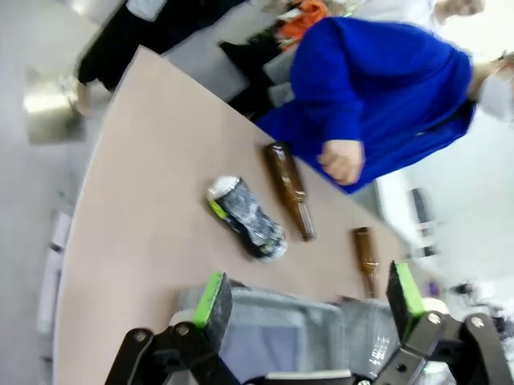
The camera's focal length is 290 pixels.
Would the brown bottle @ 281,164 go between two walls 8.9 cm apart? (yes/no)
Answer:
yes
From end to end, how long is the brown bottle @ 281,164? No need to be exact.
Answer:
19 cm
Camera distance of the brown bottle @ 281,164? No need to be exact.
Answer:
53 cm
